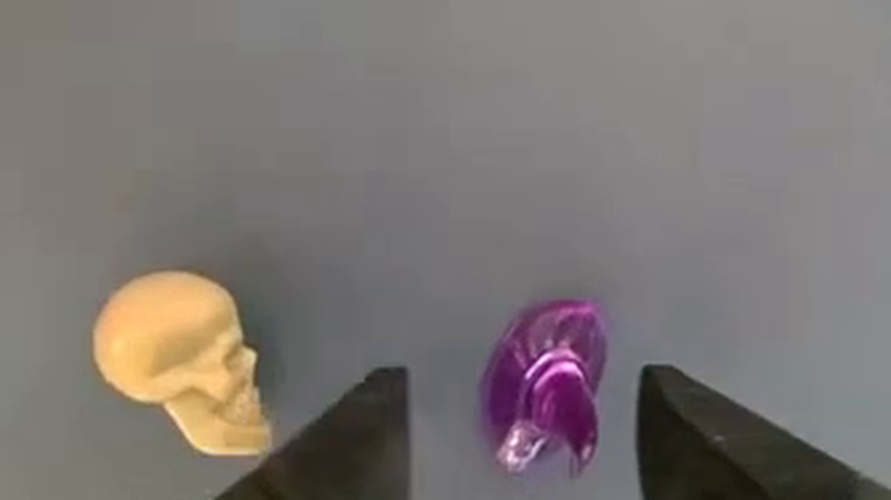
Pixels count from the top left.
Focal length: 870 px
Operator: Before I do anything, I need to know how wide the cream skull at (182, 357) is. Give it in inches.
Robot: 0.7 inches
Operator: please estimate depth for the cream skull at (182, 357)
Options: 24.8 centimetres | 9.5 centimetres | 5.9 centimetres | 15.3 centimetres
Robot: 9.5 centimetres
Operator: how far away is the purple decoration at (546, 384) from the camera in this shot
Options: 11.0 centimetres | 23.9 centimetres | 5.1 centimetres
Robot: 11.0 centimetres
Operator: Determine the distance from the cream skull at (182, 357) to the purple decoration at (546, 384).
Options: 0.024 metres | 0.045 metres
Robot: 0.045 metres
